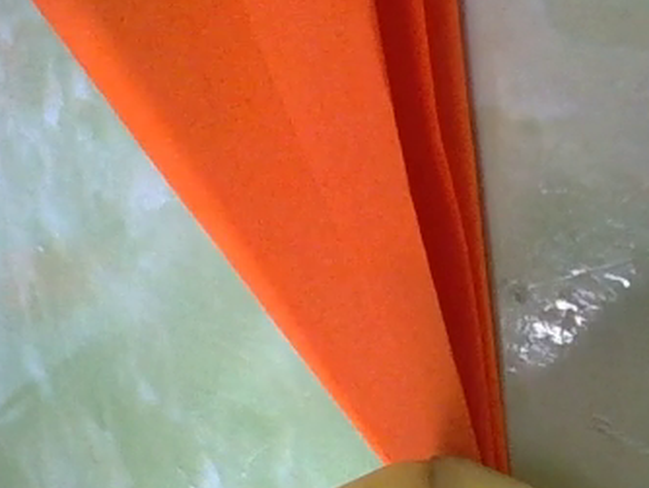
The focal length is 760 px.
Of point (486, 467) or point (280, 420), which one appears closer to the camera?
point (486, 467)

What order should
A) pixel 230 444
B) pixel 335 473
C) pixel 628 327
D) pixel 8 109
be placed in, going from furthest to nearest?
pixel 8 109
pixel 230 444
pixel 335 473
pixel 628 327

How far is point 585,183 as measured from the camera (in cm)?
7.0

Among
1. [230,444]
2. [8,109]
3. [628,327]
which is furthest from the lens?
[8,109]

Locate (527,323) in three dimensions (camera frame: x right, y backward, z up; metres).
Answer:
(0.022, -0.080, -0.009)

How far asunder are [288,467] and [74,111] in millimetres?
81

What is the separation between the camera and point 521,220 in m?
0.08

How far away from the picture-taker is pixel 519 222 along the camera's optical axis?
0.08m

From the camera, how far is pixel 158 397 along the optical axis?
6.10 inches

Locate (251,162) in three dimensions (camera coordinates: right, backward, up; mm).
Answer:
(-10, -108, 11)

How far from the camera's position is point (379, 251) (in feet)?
0.30

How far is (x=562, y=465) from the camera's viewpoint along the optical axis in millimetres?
81

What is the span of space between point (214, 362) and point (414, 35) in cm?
7.6

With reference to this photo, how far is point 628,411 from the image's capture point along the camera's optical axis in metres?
0.07

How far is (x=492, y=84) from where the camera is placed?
2.98 inches

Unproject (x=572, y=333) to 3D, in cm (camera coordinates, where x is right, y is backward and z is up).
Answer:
(2.5, -7.5, -0.9)

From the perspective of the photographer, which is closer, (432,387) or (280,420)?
(432,387)

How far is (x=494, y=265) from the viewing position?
0.08 m

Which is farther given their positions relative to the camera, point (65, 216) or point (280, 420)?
point (65, 216)

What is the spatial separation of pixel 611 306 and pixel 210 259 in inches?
2.87

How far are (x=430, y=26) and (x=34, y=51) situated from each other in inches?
4.44

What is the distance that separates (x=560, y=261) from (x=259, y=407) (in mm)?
67
